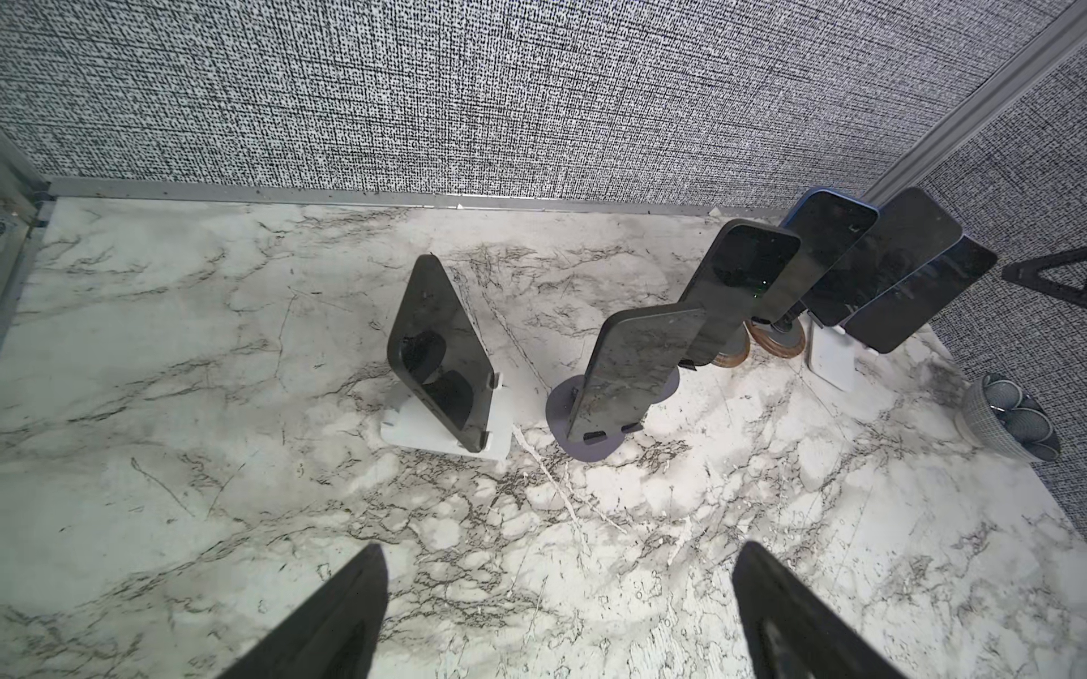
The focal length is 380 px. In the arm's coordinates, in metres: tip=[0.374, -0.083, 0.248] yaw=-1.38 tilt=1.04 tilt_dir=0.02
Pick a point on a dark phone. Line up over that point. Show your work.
Dark phone: at (439, 361)
Spot straight below the gripper: (469, 588)
Error right in the picture ~ -0.041 m
Error up in the picture ~ 0.109 m
Picture right, in the arm's axes = (cos(yaw), sin(yaw)) = (cos(-1.38), sin(-1.38)) = (0.190, -0.982)
Picture up, in the arm's axes = (-sin(yaw), cos(yaw)) = (0.982, 0.190)
Move = error right * picture right + error up * picture up = -0.041 * (0.190, -0.982) + 0.109 * (0.982, 0.190) = (0.099, 0.061) m
New position = tip + move = (0.374, -0.083) + (0.099, 0.061) = (0.473, -0.022) m
Distance to move = sqrt(0.099**2 + 0.061**2) = 0.116 m
Lined up before moving (within 0.02 m)? 0.116 >= 0.02, so no
